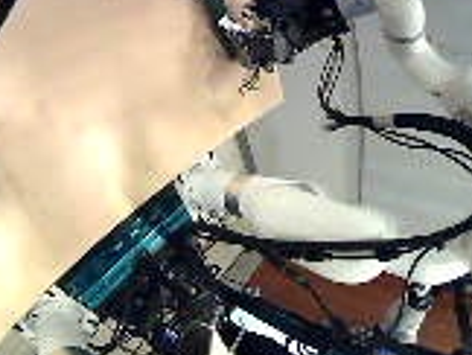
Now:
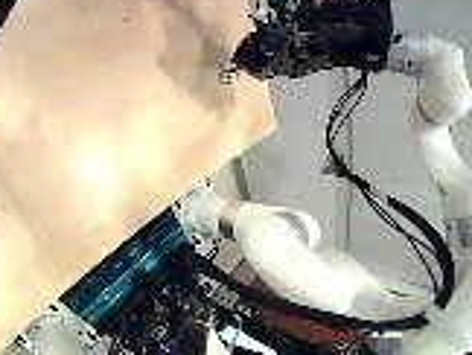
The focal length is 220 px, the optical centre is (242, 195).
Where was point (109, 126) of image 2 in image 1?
[105, 104]
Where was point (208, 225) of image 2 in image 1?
[212, 201]
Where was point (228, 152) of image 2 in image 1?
[231, 126]
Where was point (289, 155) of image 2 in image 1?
[296, 136]
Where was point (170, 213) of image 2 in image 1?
[172, 189]
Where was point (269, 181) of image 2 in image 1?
[275, 163]
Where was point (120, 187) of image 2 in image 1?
[119, 167]
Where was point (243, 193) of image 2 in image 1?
[249, 176]
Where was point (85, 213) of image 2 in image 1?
[83, 196]
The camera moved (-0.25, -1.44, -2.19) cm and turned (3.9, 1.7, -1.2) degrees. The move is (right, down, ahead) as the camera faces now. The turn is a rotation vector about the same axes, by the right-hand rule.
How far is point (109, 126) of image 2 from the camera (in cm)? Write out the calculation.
Match in image 1: (105, 104)
Lens distortion: too large to triangulate
Estimated depth ≈ 33.7 cm
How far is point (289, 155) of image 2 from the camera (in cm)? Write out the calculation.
Match in image 1: (296, 136)
Lens distortion: small
Without the rotation = (296, 136) rotated by (-3.9, -1.7, 1.2) degrees = (289, 153)
Parallax in y = 153 - 155 = -2 px, too small to triangulate
Estimated depth ≈ 133.3 cm
